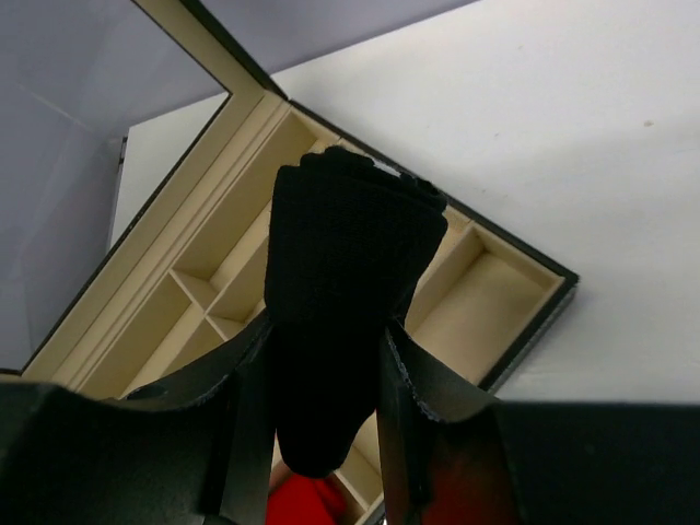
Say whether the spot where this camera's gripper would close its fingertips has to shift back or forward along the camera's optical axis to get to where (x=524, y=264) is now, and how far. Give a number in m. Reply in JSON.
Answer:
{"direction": "forward", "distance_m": 0.096}

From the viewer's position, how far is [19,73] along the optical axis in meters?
0.415

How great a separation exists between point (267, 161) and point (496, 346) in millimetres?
223

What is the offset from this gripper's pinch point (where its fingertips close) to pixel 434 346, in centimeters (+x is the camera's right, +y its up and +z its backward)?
(6.2, -3.5, -13.1)

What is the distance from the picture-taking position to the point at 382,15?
0.360 metres

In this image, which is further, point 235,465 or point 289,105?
point 289,105

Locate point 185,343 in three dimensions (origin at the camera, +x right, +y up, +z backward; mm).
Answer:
(-122, -59, -320)

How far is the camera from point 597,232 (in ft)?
0.866

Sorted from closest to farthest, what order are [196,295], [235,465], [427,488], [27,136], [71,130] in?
[427,488]
[235,465]
[196,295]
[27,136]
[71,130]

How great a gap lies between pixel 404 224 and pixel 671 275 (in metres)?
0.216

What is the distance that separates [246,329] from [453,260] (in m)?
0.176

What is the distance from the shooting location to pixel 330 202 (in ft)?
0.351

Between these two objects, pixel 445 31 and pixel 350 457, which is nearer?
pixel 350 457

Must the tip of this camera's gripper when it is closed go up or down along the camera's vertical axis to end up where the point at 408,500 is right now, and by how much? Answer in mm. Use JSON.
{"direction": "down", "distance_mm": 21}

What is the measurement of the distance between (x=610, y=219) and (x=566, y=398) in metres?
0.113

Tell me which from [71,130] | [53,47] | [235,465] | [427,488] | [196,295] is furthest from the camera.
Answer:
[71,130]

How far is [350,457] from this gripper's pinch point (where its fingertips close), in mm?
160

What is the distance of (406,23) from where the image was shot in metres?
0.367

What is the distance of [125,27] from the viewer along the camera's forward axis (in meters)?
0.371

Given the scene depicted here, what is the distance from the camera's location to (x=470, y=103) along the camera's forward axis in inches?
12.76

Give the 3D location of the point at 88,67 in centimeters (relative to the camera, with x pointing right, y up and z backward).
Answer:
(-25.5, 19.4, -41.4)

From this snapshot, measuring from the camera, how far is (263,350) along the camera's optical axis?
0.104 metres

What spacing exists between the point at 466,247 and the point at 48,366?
1.124ft

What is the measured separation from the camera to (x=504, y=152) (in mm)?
303

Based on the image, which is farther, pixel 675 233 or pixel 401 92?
pixel 401 92

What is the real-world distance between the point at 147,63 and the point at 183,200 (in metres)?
0.163

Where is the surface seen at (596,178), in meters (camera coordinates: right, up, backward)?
(0.159, 0.055, -0.272)
